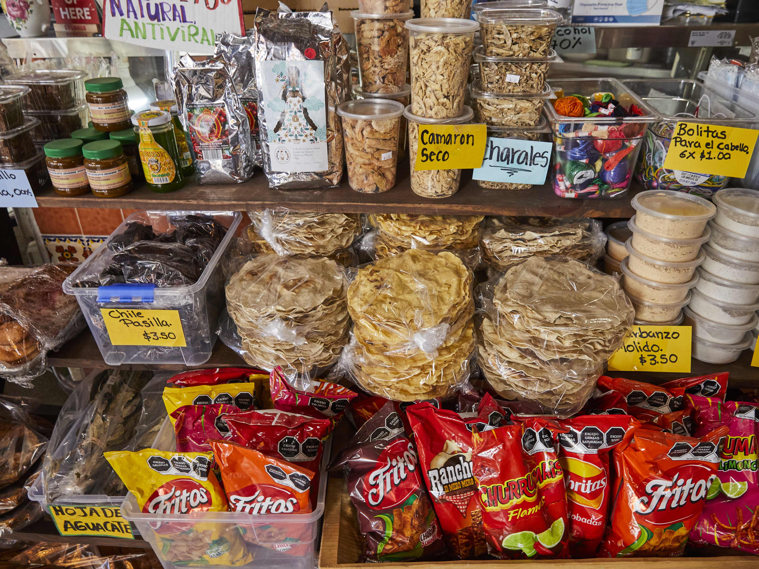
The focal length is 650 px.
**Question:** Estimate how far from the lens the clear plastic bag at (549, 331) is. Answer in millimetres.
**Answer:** 892 mm.

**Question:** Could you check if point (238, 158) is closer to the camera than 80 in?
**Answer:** Yes.

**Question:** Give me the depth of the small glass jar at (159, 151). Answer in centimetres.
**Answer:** 97.2 cm.

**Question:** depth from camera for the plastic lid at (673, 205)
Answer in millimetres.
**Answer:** 950 mm.

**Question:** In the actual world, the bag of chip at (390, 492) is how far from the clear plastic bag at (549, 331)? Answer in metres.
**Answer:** 0.331 m.

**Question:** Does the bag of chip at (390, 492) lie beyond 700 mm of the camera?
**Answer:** Yes.

